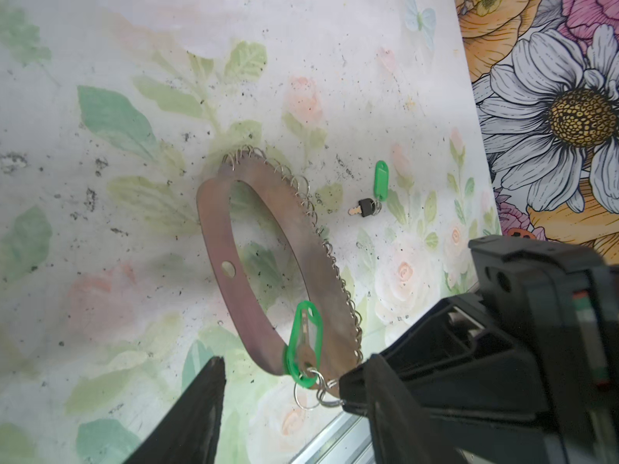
[request] Gripper aimed at the green key tag at column 382, row 169, within 50 millimetres?
[reply] no
[request] Measured only along the gripper's pointing direction, how far away from the fingertips is the green key tag at column 382, row 169 (millimeters)?
[reply] 250 millimetres
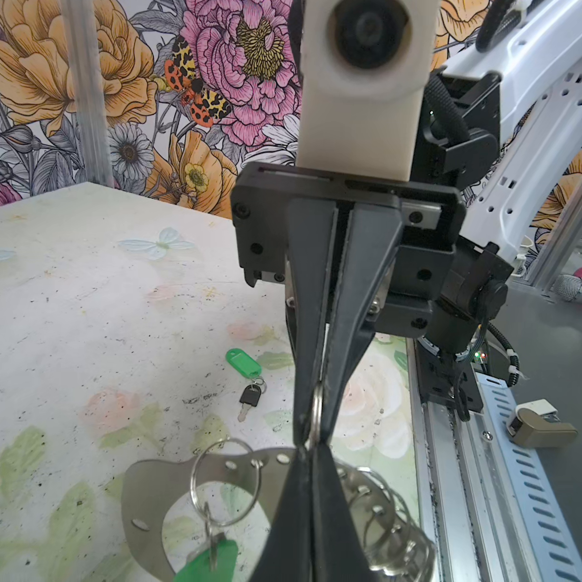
[request] Measured only along the gripper's pointing direction, how far away from the fingertips is the green tag at column 242, row 362 (millimeters)?
[reply] 229 millimetres
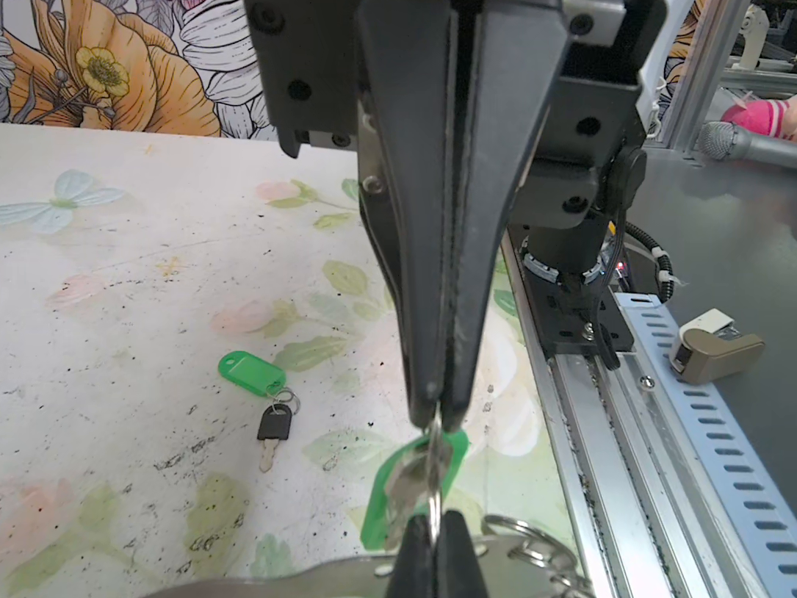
[request] Measured only along the gripper's pointing direction, how far away from the fingertips is the key at column 275, row 421 (millimeters)?
[reply] 164 millimetres
